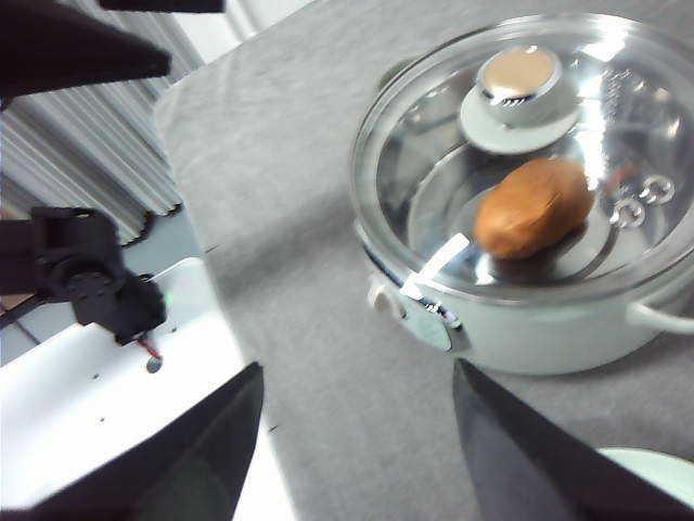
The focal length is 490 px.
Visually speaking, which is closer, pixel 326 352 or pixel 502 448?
pixel 502 448

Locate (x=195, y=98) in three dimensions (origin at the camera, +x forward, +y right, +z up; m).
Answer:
(0.697, -0.227, 0.228)

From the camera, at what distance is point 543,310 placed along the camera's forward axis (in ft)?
0.887

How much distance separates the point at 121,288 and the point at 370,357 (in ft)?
0.788

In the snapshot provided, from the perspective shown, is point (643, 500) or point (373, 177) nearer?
point (643, 500)

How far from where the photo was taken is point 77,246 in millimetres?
404

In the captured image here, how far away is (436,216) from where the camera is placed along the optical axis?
1.416ft

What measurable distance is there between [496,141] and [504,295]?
91 millimetres

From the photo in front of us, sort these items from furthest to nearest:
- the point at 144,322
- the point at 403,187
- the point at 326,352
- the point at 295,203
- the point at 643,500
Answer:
the point at 295,203 > the point at 144,322 > the point at 326,352 > the point at 403,187 > the point at 643,500

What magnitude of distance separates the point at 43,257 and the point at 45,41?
0.253 meters

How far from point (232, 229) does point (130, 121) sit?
1.074 metres

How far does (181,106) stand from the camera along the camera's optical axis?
2.284ft

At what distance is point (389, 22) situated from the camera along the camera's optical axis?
0.652m

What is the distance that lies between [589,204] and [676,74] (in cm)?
9.7

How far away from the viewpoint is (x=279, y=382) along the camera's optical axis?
44.0 cm

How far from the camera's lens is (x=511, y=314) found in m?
0.278

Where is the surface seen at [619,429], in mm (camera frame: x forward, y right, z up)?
(345, 184, -119)

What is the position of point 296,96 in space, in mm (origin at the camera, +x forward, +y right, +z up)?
(633, -77, 210)

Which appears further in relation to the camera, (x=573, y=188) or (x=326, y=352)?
(x=326, y=352)

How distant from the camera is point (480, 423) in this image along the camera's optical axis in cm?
10.1

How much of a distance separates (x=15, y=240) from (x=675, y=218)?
1.493ft

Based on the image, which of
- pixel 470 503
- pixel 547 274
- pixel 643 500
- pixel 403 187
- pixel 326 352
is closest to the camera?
pixel 643 500

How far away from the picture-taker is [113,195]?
155.6 centimetres
